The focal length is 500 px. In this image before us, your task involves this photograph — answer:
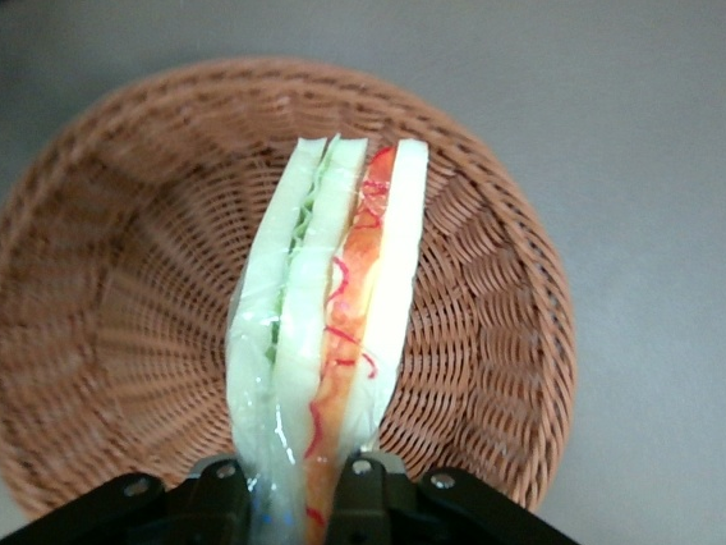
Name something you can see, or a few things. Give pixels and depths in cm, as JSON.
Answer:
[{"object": "basket", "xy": [96, 316], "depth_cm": 27.8}]

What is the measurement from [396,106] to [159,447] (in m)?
0.231

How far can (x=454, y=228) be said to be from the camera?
255mm

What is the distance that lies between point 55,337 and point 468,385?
225mm

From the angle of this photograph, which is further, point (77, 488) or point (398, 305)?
point (77, 488)

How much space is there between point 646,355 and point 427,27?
0.224 m

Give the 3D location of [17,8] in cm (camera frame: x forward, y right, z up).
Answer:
(26.7, -18.6, 14.2)

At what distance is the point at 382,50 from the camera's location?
26.6 cm

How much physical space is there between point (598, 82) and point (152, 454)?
1.075 ft

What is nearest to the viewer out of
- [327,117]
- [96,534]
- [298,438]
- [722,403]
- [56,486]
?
[96,534]

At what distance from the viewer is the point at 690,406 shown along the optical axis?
0.292 metres

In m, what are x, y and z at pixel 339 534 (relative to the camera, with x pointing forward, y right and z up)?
(0.088, -0.004, -0.046)

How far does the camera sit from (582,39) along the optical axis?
26.2 centimetres

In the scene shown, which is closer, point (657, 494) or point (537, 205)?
point (537, 205)

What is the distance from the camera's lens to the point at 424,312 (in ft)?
0.882

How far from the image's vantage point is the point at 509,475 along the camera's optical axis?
24.6 centimetres

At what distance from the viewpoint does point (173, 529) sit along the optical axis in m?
0.090

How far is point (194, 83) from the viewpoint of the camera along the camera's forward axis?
0.717ft
